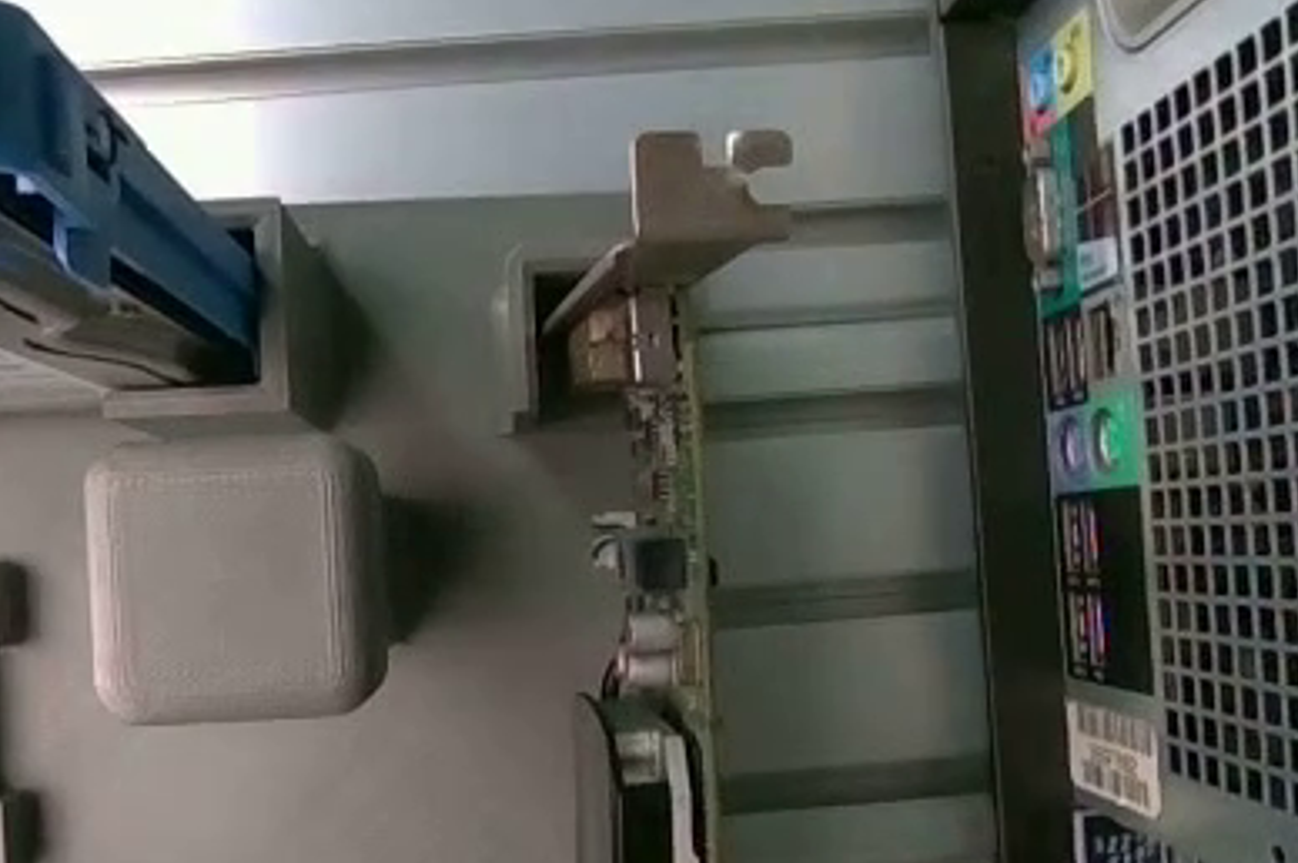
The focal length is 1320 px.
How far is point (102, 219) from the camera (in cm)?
14.9
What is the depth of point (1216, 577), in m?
0.205
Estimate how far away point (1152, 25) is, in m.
0.209
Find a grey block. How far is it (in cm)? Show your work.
Location: (229, 550)
Endpoints: (93, 586), (383, 573)
Size in pixels = √((383 - 93)² + (586 - 573)²) = 290 px
True size ≈ 2.9 cm
Depth = focal length · true size / size in pixels = 1320 · 2.9 / 290 = 13.2 cm
